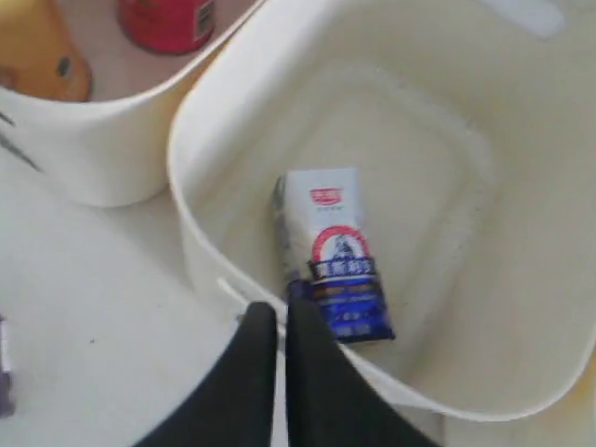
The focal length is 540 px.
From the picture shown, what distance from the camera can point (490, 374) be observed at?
0.813 ft

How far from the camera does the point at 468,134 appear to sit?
15.70 inches

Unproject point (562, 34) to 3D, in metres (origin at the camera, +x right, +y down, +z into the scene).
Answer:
(0.151, -0.108, 0.308)

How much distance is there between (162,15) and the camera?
12.66 inches

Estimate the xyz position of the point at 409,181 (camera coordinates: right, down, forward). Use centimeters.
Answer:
(7.8, -3.0, 37.8)

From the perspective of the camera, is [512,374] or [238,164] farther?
[238,164]

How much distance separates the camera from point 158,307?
0.32 m

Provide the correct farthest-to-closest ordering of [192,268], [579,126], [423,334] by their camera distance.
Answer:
[423,334]
[579,126]
[192,268]

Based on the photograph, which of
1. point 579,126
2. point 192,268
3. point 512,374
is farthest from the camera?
point 579,126

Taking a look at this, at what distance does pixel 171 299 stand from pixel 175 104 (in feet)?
0.45

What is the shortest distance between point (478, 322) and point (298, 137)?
6.43 inches

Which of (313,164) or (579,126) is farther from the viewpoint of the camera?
(313,164)

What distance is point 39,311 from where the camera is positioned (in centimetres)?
30.4

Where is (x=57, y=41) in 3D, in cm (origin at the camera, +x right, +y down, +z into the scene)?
(-12.7, -9.7, 28.2)

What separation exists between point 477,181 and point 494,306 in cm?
12.1

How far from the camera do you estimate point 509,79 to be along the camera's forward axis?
1.146ft

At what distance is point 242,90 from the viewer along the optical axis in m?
0.26

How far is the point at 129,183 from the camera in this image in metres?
0.29

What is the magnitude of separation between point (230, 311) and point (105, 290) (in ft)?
0.27

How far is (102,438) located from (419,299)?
7.86 inches

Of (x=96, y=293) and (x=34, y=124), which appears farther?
(x=96, y=293)

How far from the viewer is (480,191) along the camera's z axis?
1.269 feet

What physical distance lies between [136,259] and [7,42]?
0.14 meters
